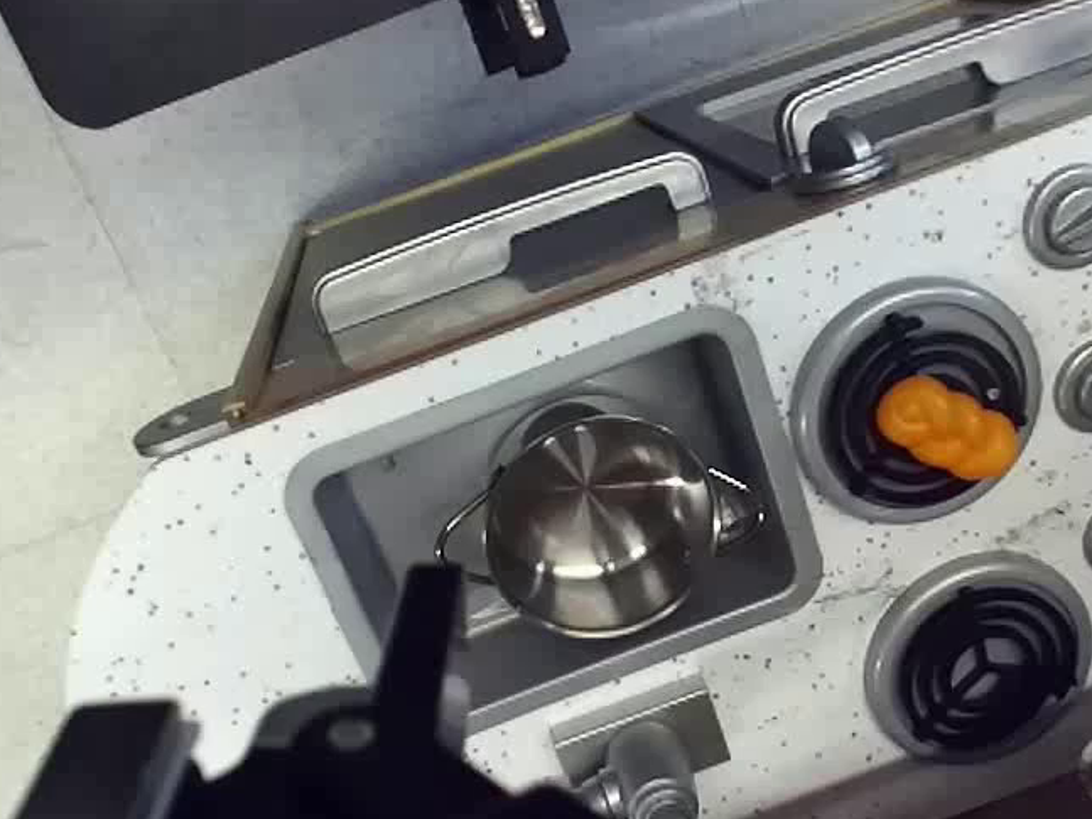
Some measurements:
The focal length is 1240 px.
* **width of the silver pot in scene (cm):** 13
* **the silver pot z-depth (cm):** 68
